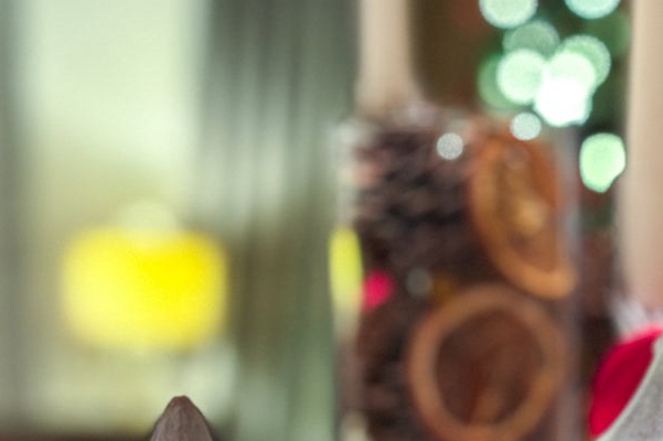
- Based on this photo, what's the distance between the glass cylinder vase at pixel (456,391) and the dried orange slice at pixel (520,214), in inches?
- Looks like 2.5 in.
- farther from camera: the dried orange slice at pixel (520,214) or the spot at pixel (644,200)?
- The dried orange slice at pixel (520,214) is more distant.
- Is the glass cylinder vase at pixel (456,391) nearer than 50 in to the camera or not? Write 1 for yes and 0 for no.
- 1
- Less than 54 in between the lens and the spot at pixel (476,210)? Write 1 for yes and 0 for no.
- 1
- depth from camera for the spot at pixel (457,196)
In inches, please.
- It's 33.9 in away.
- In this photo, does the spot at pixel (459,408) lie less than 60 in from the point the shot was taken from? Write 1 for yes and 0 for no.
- 1
